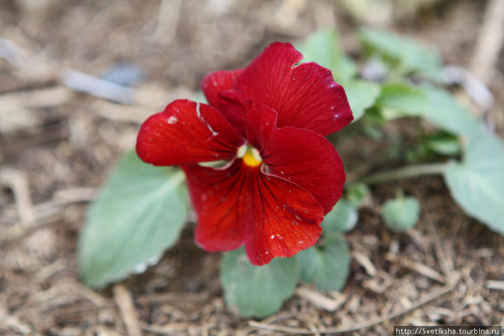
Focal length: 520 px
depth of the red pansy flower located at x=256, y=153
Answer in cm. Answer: 13.3
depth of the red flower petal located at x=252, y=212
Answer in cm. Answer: 13.1
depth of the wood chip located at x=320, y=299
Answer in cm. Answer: 15.7
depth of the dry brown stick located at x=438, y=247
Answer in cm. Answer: 17.0
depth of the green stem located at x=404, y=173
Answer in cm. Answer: 17.7
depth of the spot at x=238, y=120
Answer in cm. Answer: 12.9
